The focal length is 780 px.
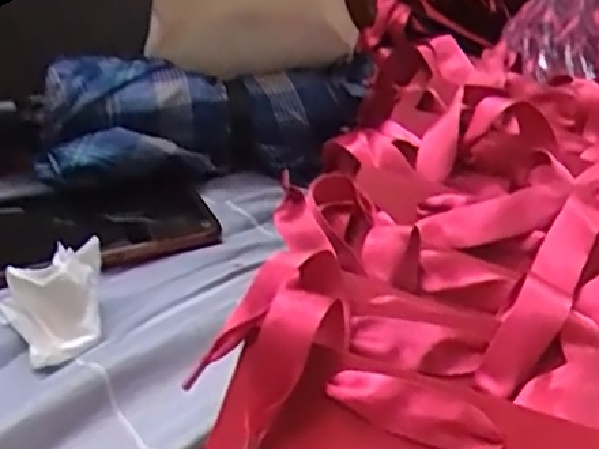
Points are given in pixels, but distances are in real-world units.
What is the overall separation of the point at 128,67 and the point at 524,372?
13.48 inches

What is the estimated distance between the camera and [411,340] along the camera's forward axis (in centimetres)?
31.9

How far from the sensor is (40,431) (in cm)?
33.1

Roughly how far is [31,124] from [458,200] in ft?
0.865

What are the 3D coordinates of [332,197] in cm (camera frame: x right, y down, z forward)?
(1.6, -1.3, 38.0)

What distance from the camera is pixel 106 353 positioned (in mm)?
376

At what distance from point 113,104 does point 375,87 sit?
0.566ft

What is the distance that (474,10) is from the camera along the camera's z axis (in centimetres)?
75.3

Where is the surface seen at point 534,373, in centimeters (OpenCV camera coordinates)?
(9.3, 5.9, 31.2)

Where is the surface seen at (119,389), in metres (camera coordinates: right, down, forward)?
(-0.084, 0.077, 0.358)

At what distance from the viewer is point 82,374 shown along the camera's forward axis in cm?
35.9

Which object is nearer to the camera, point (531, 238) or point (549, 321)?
point (549, 321)

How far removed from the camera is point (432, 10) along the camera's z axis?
0.735 m

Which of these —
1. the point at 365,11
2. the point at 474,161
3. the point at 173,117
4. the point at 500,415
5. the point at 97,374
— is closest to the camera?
the point at 500,415

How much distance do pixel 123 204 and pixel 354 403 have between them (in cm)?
28.2

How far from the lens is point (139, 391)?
36.3cm

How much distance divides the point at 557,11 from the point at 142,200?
1.117 ft

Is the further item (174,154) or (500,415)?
(174,154)

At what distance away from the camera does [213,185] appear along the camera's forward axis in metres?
0.537

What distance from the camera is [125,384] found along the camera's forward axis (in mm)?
361

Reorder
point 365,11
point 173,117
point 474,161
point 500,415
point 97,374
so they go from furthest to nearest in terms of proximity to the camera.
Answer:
point 365,11 > point 173,117 > point 474,161 > point 97,374 > point 500,415

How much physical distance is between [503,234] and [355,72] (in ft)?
0.666

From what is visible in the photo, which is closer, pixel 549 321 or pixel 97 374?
pixel 549 321
